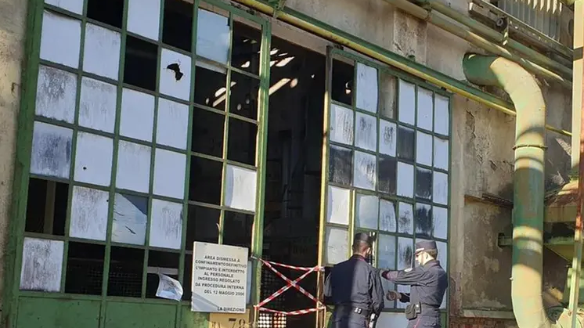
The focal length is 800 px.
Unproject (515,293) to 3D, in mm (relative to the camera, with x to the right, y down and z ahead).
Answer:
(2810, 1624, 9979)

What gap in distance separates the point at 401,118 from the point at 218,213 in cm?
314

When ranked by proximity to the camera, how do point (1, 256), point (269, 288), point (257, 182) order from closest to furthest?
point (1, 256) → point (257, 182) → point (269, 288)

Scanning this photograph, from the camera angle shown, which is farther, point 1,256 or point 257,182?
point 257,182

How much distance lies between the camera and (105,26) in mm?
6646

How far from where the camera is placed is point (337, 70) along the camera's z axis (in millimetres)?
9024

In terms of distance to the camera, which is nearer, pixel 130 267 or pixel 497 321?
pixel 130 267

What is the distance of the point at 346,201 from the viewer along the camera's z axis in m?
8.82

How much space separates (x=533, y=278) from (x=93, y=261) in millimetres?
5815

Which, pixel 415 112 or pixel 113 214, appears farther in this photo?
pixel 415 112

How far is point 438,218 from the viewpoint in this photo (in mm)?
10069

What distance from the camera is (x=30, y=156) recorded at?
6008mm

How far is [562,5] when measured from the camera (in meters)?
12.9

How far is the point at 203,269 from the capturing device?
7178mm

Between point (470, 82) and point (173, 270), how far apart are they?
5534 millimetres

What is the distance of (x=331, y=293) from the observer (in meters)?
7.98

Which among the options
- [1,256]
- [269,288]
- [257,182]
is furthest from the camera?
[269,288]

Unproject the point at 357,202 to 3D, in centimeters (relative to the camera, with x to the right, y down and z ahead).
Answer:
(73, 43, 893)

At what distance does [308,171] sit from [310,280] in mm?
1396

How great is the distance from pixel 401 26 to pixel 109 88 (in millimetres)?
4405

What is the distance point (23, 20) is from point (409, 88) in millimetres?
5101

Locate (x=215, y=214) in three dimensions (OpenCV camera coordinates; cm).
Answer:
(-72, 48, 748)

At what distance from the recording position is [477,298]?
35.2ft
